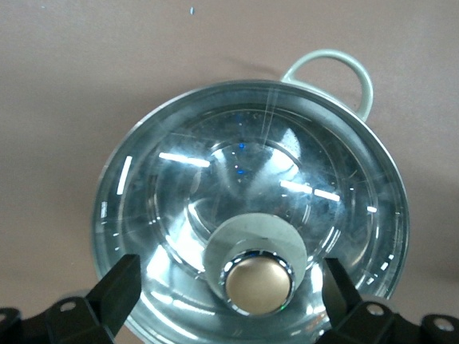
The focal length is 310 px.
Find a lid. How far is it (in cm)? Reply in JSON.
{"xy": [231, 149], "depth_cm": 32.6}
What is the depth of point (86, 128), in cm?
34.6
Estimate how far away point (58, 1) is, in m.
0.322
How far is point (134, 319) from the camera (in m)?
0.236
